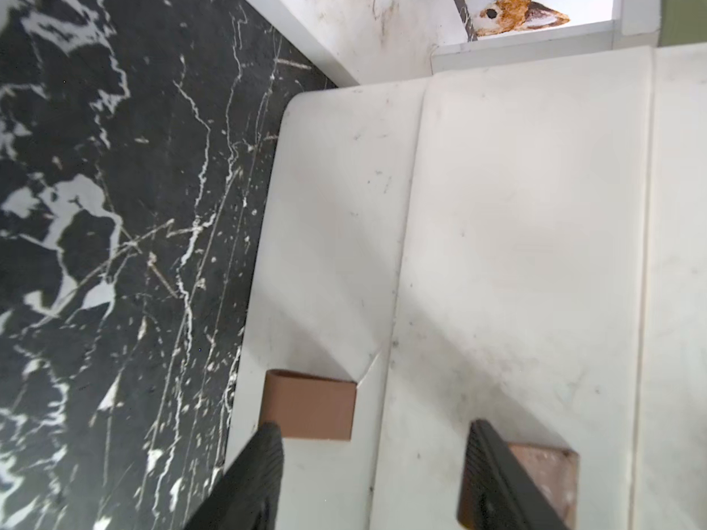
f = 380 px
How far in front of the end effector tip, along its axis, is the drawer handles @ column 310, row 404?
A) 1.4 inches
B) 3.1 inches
A

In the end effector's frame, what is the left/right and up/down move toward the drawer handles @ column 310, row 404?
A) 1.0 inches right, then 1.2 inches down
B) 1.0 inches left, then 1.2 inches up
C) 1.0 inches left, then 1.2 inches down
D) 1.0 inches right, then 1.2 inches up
C

